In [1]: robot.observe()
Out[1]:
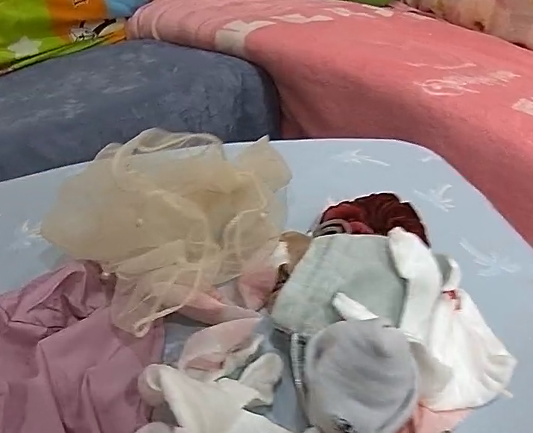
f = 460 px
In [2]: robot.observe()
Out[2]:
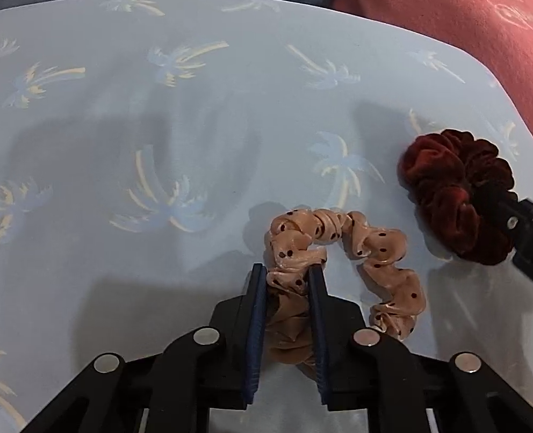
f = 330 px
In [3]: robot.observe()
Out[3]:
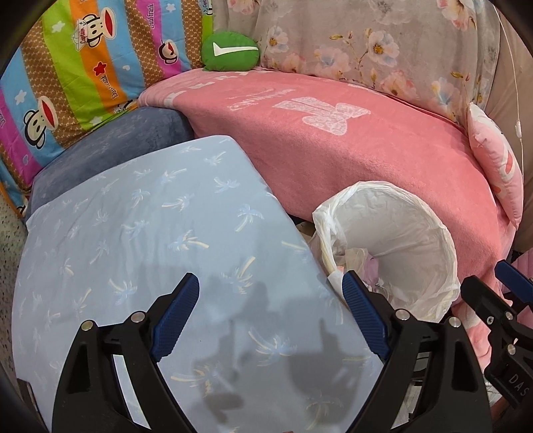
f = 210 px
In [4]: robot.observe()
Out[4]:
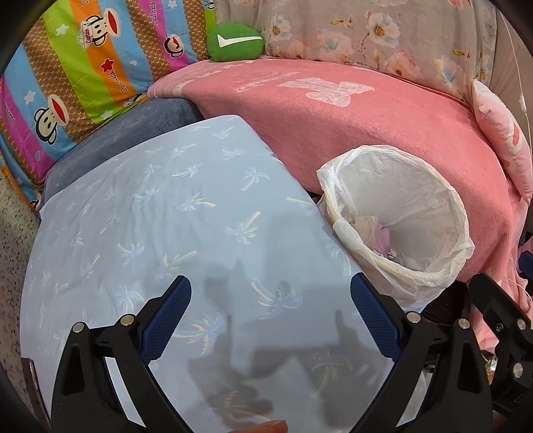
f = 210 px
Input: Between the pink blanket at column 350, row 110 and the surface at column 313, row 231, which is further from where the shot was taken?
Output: the pink blanket at column 350, row 110
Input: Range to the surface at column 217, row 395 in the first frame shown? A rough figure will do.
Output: approximately 194 mm
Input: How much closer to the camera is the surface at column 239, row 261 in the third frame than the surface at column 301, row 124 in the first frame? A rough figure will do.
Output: 494 mm
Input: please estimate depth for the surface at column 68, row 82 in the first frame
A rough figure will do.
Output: approximately 719 mm
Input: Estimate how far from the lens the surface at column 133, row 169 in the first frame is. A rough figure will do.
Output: approximately 231 mm
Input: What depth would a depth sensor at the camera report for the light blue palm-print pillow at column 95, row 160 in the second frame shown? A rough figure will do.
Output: approximately 142 mm
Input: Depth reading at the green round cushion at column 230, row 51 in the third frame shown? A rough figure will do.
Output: approximately 876 mm
